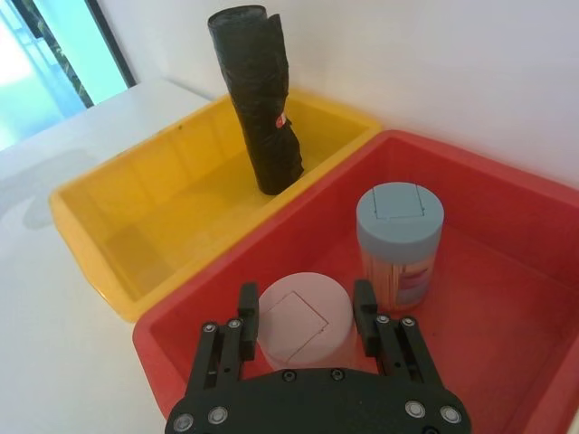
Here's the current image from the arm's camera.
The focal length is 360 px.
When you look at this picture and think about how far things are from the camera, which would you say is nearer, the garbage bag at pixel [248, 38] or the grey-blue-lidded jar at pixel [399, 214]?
the grey-blue-lidded jar
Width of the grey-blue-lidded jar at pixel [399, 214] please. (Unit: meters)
0.043 m
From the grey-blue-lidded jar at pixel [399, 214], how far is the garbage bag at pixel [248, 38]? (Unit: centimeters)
15.6 cm
